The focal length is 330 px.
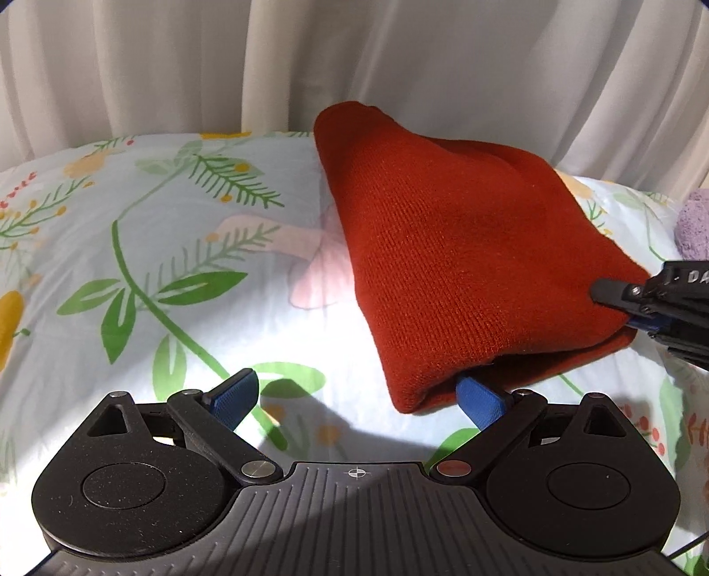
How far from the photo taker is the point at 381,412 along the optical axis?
6.21 inches

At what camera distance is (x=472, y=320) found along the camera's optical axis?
0.438 ft

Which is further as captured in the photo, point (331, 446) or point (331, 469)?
point (331, 446)

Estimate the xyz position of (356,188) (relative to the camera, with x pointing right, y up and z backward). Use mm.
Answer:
(1, 66, -205)

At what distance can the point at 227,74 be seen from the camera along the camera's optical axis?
29.8cm

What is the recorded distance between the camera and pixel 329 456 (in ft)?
0.461

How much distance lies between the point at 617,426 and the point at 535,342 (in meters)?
0.074

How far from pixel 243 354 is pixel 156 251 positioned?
0.112m

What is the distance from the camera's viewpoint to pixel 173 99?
30.4 cm

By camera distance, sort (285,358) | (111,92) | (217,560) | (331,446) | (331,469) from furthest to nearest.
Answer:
(111,92), (285,358), (331,446), (331,469), (217,560)

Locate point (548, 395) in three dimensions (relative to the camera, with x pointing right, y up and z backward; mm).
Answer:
(120, -63, -171)

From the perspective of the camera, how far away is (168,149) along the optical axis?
291 millimetres

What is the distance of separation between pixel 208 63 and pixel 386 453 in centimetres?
40.7

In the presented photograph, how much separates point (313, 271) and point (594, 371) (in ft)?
0.703

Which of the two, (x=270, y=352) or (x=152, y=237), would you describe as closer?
(x=270, y=352)

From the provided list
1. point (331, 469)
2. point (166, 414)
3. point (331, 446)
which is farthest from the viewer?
point (331, 446)

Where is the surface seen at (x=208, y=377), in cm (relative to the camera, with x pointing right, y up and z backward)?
(-7.8, -4.5, -15.9)

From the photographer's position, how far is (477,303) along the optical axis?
0.139 meters

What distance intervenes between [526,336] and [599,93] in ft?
1.564

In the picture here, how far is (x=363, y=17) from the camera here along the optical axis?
0.274m

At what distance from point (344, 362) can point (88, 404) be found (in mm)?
154

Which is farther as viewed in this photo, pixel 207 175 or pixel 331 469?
pixel 207 175

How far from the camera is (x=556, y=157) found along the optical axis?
442 mm
